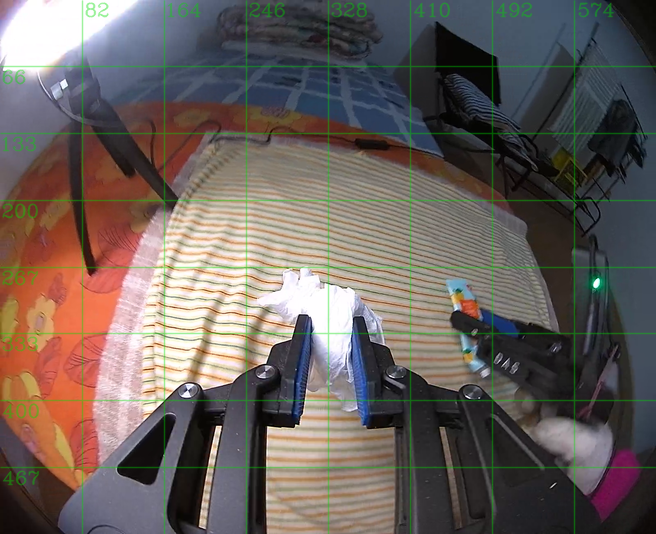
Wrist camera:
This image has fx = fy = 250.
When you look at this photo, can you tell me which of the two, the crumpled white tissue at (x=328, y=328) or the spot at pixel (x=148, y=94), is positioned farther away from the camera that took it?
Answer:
spot at pixel (x=148, y=94)
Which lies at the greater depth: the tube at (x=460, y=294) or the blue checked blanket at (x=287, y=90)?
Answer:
blue checked blanket
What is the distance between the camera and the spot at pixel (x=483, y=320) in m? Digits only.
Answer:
0.220
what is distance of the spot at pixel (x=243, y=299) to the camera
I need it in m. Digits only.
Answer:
0.202
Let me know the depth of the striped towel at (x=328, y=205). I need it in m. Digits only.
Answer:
0.288
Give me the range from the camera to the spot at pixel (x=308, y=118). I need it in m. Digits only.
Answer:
0.432
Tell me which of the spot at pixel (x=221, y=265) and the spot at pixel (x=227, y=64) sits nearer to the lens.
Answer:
spot at pixel (x=221, y=265)
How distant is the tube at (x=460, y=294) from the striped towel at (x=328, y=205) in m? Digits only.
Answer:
0.177
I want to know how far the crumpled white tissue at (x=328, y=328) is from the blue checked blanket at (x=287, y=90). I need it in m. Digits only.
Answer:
0.673
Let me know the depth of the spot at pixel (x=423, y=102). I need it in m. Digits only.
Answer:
1.414
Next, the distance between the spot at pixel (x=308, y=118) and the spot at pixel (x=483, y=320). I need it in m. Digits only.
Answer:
0.440
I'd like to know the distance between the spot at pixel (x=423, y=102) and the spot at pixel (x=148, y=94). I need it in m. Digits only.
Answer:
1.634
